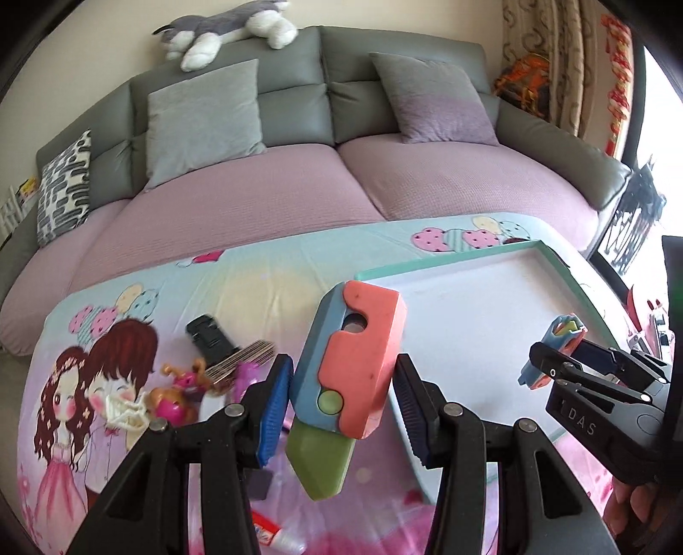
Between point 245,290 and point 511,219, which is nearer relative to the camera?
point 245,290

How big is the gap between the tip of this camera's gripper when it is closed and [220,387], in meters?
0.12

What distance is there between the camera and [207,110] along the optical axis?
568mm

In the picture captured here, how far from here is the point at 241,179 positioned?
547mm

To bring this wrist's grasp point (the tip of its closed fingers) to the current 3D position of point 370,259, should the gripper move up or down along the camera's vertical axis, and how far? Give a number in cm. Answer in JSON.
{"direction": "up", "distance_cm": 8.0}

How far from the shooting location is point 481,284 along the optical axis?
0.957 feet

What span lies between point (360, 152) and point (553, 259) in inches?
23.99

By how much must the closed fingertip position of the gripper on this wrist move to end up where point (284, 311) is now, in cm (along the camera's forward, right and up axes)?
(15.7, -6.2, 1.6)

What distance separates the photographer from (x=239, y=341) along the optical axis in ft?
0.86

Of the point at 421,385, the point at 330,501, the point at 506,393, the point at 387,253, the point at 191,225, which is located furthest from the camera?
the point at 191,225

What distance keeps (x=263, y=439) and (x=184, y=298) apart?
0.30 metres

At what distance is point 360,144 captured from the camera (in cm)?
74.3

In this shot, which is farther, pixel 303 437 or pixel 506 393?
pixel 506 393

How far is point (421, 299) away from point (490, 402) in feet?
0.44

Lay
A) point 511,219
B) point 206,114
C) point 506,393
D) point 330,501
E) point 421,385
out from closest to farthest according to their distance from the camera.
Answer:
point 421,385, point 330,501, point 506,393, point 511,219, point 206,114

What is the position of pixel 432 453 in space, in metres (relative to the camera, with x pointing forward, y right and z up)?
(0.063, 0.027, -0.046)

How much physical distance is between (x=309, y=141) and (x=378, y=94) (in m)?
0.30

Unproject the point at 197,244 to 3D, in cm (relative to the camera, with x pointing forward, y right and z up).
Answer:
(40.3, -24.8, 8.6)

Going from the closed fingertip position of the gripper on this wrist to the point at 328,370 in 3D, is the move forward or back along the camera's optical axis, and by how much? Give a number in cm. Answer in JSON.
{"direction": "back", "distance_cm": 2.6}

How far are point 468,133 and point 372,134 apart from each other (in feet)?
1.10

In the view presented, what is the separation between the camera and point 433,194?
1.554 feet

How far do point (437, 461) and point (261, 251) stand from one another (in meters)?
0.35

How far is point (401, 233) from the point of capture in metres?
0.37

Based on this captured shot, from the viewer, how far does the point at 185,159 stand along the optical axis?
59.6cm

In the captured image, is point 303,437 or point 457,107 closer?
point 303,437

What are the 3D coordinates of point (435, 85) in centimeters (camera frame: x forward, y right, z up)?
(62.7, 31.8, 69.9)

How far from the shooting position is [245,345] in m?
0.26
